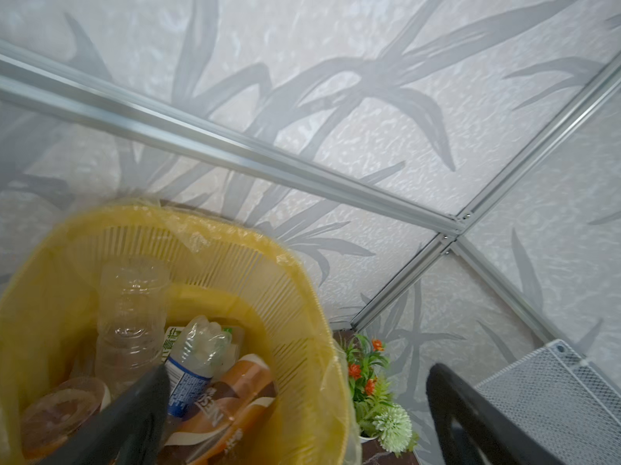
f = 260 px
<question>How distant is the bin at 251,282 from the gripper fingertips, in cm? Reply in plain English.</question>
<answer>The gap from the gripper tips to the bin at 251,282 is around 27.0cm.</answer>
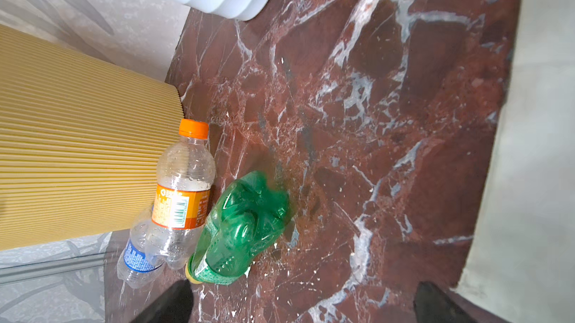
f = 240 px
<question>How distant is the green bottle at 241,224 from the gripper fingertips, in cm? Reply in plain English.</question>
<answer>The gap from the gripper tips to the green bottle at 241,224 is around 8.5cm.</answer>
